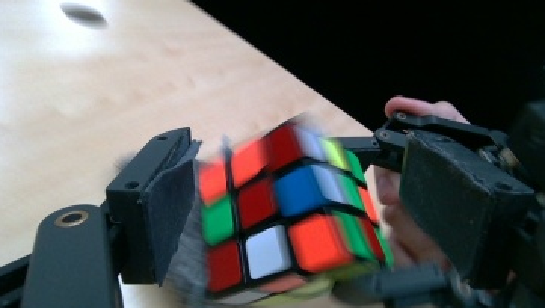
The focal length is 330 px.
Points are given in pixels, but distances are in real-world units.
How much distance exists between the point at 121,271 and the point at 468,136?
18.2cm

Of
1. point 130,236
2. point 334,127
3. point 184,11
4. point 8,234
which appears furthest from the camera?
point 184,11

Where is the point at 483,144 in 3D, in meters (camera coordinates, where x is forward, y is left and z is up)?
(0.180, -0.115, 0.005)

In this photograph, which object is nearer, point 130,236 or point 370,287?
point 130,236

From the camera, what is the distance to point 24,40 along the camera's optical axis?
0.319m

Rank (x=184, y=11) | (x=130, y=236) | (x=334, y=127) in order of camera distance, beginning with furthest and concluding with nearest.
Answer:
(x=184, y=11)
(x=334, y=127)
(x=130, y=236)

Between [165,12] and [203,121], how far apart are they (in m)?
0.284

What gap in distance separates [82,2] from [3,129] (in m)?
0.279

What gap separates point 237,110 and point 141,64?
0.127m

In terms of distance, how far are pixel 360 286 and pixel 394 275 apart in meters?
0.016

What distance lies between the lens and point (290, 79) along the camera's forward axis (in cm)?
54.5

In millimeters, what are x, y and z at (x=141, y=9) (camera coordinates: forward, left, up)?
(497, 204, 224)

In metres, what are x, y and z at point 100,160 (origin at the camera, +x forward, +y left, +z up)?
(0.252, 0.134, -0.005)

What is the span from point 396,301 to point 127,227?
0.391ft

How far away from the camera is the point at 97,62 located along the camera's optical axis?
0.345m

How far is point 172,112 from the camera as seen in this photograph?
0.340 metres

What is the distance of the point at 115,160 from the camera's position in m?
0.259

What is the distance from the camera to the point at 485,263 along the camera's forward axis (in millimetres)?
70

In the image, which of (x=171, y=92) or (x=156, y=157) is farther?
(x=171, y=92)

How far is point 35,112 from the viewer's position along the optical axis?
0.258 meters

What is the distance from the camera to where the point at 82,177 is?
23.4 centimetres

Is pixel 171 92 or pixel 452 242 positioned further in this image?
pixel 171 92

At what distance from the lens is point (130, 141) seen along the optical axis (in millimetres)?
282
